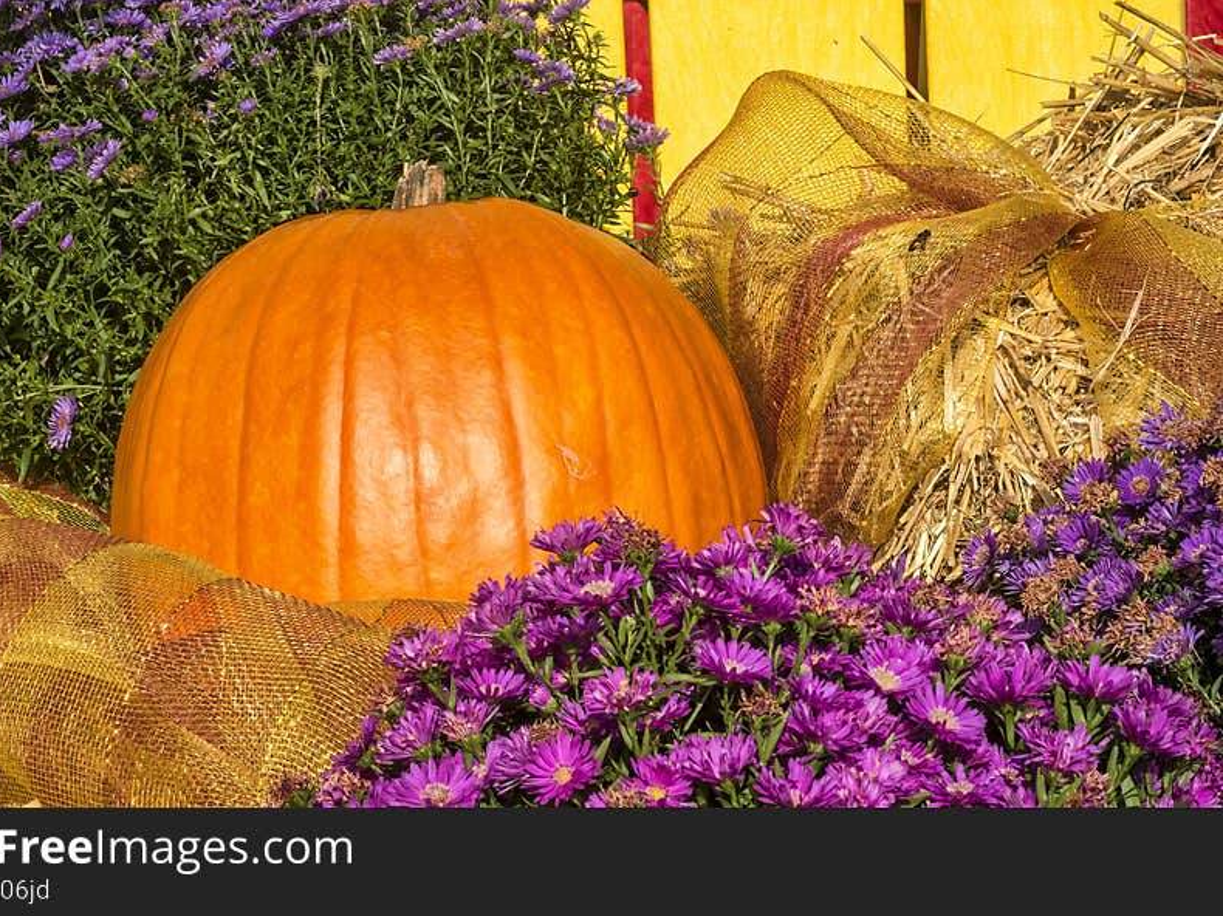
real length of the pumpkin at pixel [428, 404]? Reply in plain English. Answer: The estimate for the length of the pumpkin at pixel [428, 404] is 0.38 m.
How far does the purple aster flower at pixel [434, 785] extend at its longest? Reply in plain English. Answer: A ruler laid along the purple aster flower at pixel [434, 785] would read about 0.04 m.
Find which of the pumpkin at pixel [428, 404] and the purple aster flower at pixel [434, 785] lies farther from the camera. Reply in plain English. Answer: Of the pair the pumpkin at pixel [428, 404] and the purple aster flower at pixel [434, 785], the one farther out is the pumpkin.
